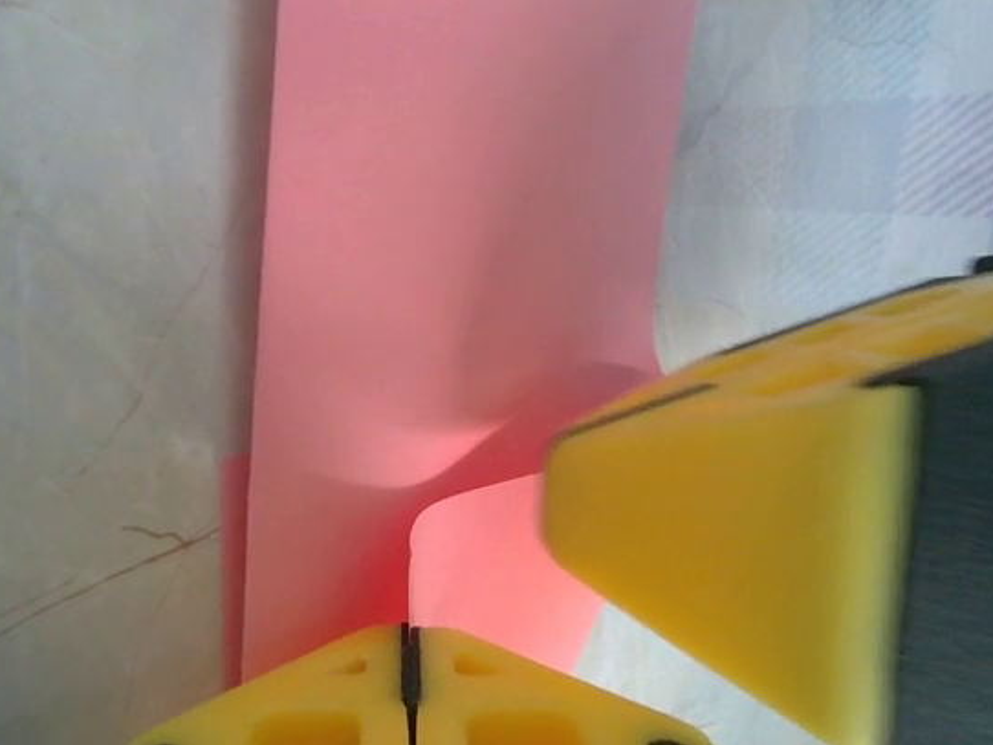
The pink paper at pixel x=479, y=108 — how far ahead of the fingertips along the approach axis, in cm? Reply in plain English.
Measured along the approach axis, the fingertips are short of the pink paper at pixel x=479, y=108 by 3.8 centimeters.

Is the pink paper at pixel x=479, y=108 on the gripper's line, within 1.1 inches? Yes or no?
No

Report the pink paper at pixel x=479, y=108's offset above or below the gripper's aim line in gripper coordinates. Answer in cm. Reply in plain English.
The up/down move of the end effector in its own frame that lines it up with the pink paper at pixel x=479, y=108 is 6.5 centimeters up.

